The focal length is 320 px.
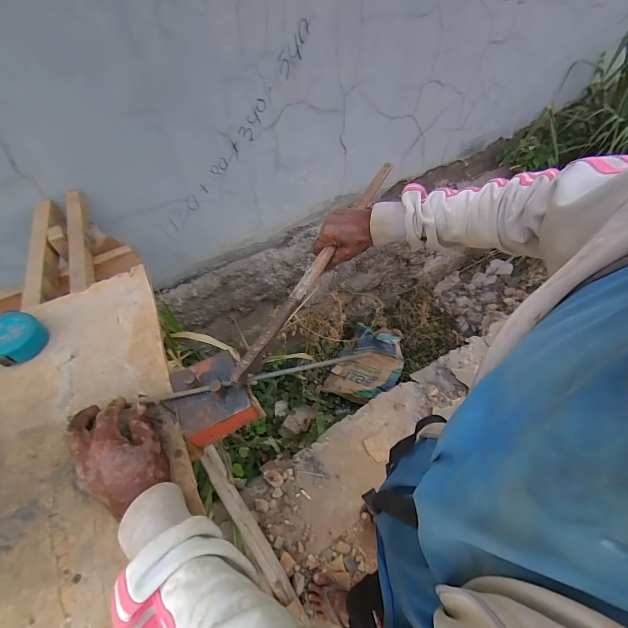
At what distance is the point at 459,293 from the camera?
2.324 meters

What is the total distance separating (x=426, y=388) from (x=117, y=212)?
1406mm

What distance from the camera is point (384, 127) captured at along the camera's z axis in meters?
1.414

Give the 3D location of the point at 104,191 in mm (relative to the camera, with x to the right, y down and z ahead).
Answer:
(-633, -371, 952)

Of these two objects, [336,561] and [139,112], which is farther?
[336,561]

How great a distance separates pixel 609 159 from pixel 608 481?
35.7cm

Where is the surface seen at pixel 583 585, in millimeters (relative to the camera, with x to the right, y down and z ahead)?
(107, 108, 130)

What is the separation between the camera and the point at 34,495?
36.8 centimetres

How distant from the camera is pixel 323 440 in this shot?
1.365 m

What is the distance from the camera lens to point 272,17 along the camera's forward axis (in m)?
0.858

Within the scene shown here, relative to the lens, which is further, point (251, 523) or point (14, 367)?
point (251, 523)

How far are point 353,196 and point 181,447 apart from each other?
1.453 meters

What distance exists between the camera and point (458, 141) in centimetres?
176.3

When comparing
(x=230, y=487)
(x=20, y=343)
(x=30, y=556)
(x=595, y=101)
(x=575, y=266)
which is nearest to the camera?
(x=575, y=266)

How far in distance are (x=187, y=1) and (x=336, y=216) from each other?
2.239ft

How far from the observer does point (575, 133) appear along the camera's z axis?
2.120 meters

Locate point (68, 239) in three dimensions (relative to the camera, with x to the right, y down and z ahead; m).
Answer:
(-0.611, -0.185, 0.780)

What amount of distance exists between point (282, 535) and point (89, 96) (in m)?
1.460

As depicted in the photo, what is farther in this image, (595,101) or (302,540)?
(595,101)

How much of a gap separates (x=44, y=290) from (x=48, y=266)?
92mm

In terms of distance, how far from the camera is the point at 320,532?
1.173 metres

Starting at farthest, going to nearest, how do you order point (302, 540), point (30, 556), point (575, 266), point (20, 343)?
1. point (302, 540)
2. point (20, 343)
3. point (30, 556)
4. point (575, 266)

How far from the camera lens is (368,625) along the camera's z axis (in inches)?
28.68
